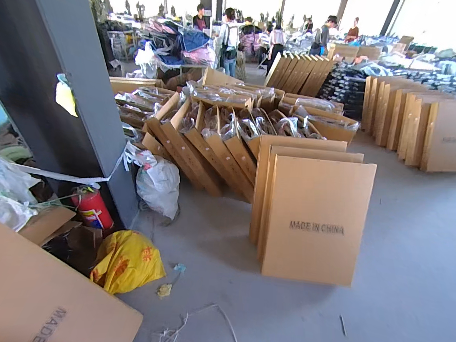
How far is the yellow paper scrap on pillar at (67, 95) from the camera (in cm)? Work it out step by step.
Edges: (60, 73), (75, 117)
Physical size: about 21.9 cm
Size in pixels = sqrt((75 - 60)^2 + (117 - 73)^2) = 46 px
Focal length: about 210 px
Distance = focal length * physical size / size in pixels = 210 * 21.9 / 46 = 100.0 cm
